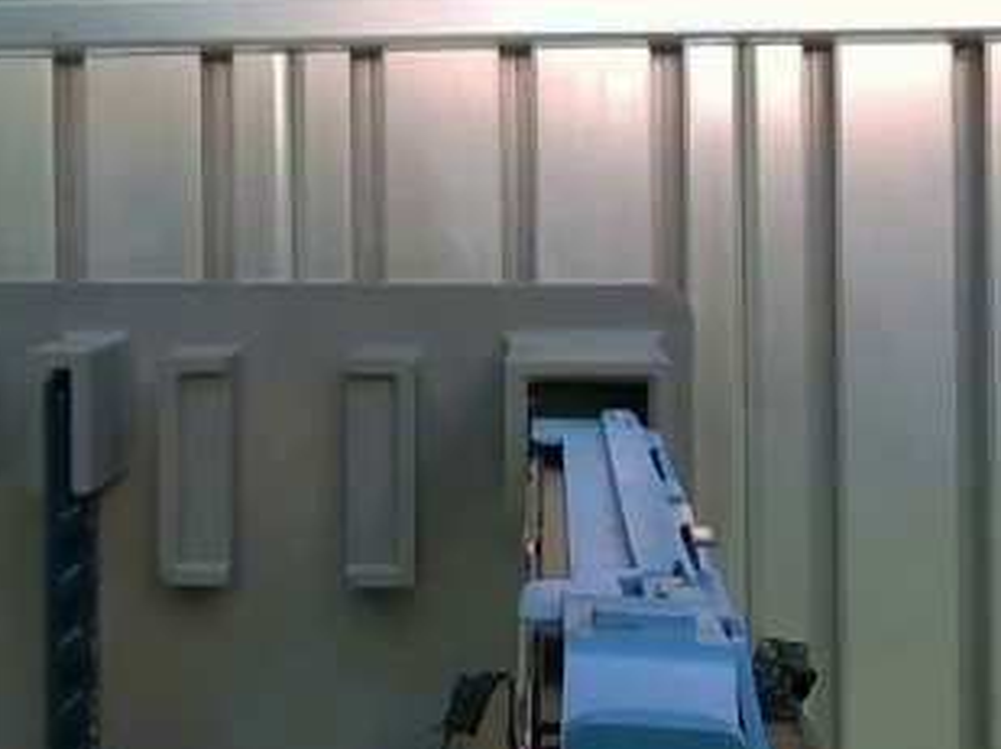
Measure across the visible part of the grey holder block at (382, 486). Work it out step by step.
Actual size ≈ 6.0 cm
Opposite edges: (382, 348), (382, 588)
Apparent size = 588 - 348 = 240 px
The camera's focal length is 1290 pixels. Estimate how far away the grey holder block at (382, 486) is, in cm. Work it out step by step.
Distance from the camera = focal length · actual size / apparent size = 1290 · 6.0 / 240 = 32.2 cm
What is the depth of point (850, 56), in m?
0.337
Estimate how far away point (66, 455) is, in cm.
31.2
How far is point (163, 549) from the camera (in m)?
0.323
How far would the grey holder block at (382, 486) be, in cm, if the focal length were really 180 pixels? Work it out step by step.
Distance from the camera = focal length · actual size / apparent size = 180 · 6.0 / 240 = 4.5 cm
